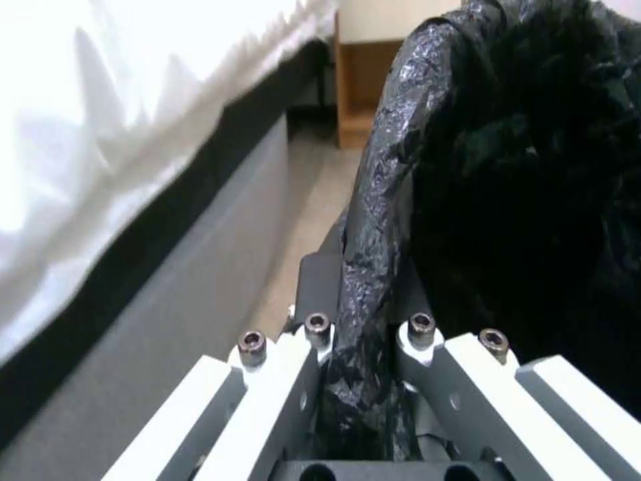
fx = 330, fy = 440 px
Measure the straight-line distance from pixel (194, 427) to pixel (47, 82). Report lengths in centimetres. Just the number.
23.2
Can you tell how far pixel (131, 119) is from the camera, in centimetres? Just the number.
28.7
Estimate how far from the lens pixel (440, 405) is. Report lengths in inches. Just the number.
3.5
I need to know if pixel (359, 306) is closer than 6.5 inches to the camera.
yes
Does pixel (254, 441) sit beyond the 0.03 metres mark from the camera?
yes
